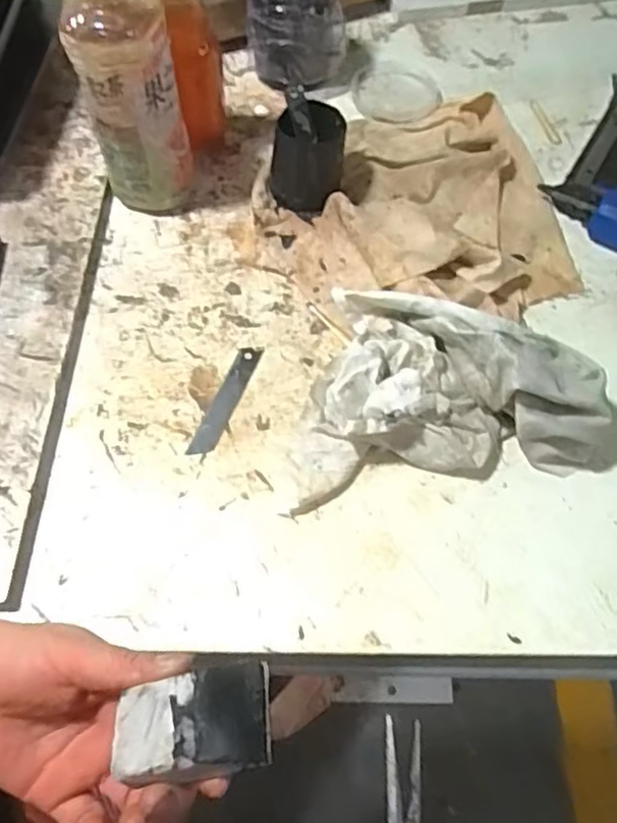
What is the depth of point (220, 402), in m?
0.480
